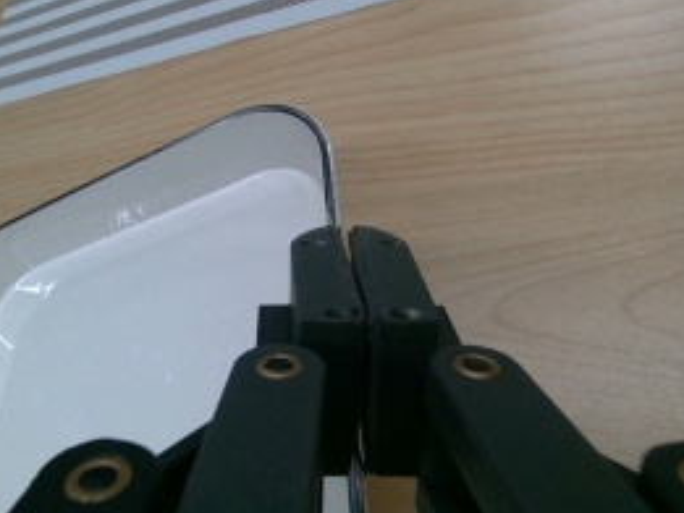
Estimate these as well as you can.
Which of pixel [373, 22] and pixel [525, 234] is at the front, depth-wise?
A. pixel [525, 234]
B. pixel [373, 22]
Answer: A
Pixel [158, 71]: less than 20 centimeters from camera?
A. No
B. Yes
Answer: A
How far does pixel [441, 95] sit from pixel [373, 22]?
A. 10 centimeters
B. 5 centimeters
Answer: B
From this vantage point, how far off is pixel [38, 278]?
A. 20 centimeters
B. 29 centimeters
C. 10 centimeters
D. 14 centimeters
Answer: A
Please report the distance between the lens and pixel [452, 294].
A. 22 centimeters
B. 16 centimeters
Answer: B
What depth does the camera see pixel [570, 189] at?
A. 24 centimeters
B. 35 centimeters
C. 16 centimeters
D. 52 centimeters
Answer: C
